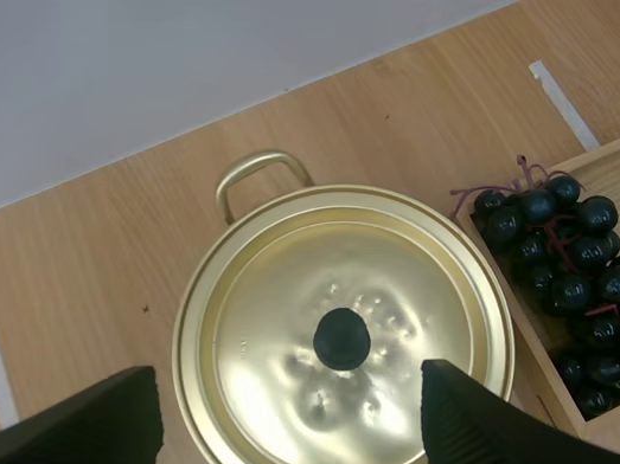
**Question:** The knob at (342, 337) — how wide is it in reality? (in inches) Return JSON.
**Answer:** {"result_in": 1.0}

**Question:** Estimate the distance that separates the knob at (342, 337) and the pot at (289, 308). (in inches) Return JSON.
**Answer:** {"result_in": 1.7}

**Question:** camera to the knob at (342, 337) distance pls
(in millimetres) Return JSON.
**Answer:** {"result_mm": 207}

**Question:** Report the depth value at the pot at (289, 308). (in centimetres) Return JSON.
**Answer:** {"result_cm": 23.9}

